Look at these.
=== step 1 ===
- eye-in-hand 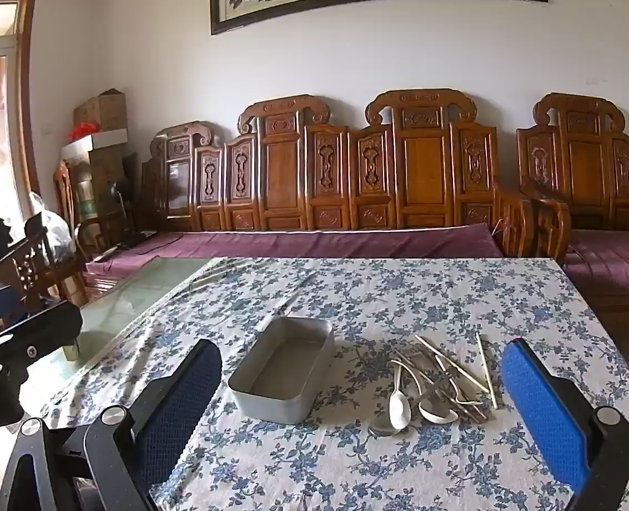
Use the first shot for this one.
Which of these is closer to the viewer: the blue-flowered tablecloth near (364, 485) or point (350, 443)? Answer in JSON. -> {"value": "blue-flowered tablecloth near (364, 485)"}
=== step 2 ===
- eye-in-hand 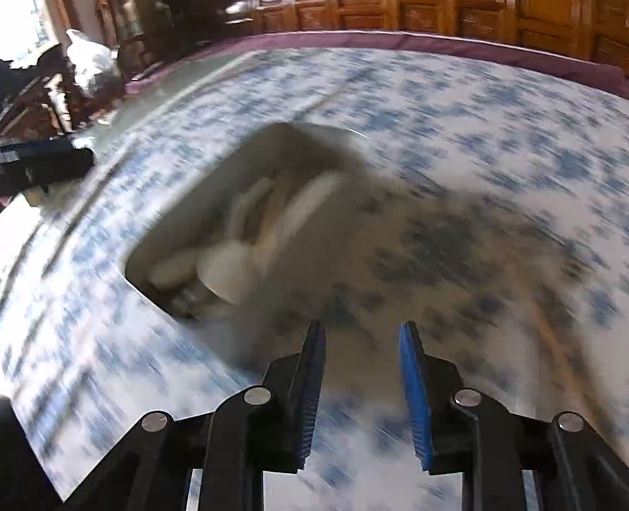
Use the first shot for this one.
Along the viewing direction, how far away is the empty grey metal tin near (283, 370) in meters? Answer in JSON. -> {"value_m": 0.580}
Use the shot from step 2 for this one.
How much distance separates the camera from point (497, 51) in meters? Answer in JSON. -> {"value_m": 0.791}
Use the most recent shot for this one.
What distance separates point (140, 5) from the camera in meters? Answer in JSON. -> {"value_m": 1.323}
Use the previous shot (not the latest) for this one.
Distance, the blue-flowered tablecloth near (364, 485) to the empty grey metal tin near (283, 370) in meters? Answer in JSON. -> {"value_m": 0.270}
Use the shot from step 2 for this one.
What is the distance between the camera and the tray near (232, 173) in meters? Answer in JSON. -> {"value_m": 0.313}
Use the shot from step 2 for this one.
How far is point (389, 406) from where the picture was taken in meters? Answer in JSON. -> {"value_m": 0.186}
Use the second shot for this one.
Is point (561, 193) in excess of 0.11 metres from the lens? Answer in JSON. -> {"value": true}
